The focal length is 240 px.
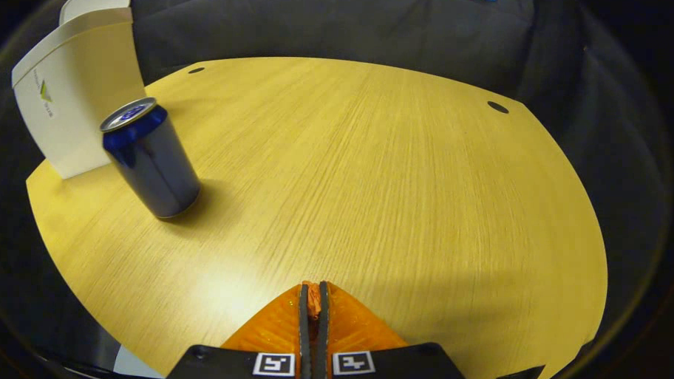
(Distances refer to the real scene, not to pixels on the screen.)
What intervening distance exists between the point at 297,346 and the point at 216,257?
0.369 feet

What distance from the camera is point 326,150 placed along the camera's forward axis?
261 millimetres

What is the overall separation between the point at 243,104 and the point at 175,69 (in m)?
0.70

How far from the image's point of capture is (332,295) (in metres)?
0.12

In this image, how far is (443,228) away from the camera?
19.4 centimetres

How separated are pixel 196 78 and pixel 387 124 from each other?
50.4 centimetres

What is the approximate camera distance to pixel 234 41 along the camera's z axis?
2.079ft

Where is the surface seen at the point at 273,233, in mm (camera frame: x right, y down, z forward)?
(-48, 38, 179)

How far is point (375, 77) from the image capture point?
476 mm

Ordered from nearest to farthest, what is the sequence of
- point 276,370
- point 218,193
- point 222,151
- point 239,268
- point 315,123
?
point 276,370
point 239,268
point 218,193
point 222,151
point 315,123

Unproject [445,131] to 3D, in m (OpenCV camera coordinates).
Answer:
(0.158, -0.097, 0.320)

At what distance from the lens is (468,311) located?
0.14 meters

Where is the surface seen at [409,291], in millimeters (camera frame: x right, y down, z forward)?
(53, 78, 151)

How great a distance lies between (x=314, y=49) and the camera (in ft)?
2.07

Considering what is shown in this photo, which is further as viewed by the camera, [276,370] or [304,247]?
[304,247]

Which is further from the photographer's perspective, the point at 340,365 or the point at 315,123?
the point at 315,123

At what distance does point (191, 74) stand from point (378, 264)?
0.72 meters

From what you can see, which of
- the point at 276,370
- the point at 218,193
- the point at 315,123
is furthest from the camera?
the point at 315,123

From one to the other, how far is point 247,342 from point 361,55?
75.7 centimetres

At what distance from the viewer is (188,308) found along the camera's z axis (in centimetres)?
12.5

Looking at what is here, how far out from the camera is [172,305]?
12.3 cm

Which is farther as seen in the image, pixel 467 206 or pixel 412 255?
pixel 467 206

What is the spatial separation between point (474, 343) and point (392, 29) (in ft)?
2.45
